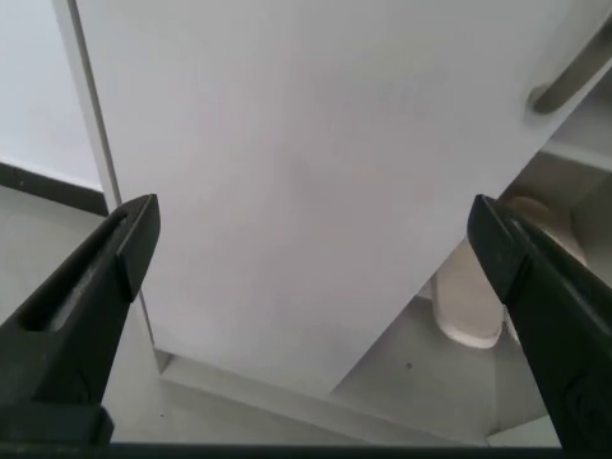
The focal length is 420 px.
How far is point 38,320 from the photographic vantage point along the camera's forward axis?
0.241 ft

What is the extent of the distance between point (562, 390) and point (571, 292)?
0.019 meters

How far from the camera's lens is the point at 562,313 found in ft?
0.274

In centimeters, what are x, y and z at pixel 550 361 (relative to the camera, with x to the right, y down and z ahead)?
(5.0, 2.7, 8.8)

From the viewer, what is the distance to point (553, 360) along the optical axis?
87 mm

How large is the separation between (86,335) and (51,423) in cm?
2.3

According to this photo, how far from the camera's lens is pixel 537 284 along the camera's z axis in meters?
0.093

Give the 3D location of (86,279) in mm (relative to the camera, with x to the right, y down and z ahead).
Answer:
(-45, 10, 84)

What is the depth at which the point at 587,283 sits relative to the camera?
87mm

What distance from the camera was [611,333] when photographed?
7.7 cm

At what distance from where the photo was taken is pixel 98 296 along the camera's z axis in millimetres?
82

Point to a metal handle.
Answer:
(583, 64)

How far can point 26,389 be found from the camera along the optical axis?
0.060 metres
